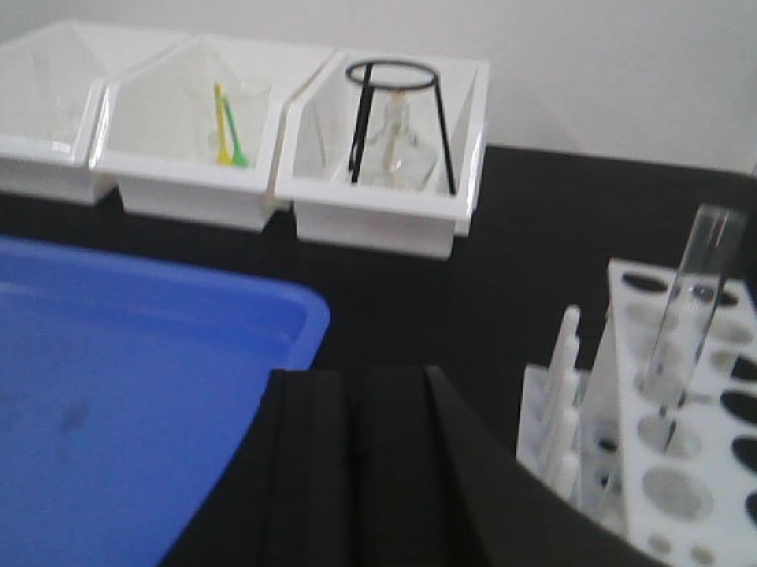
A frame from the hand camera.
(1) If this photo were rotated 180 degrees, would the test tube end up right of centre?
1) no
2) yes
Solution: 1
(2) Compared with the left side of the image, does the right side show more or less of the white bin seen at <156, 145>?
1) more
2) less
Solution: 2
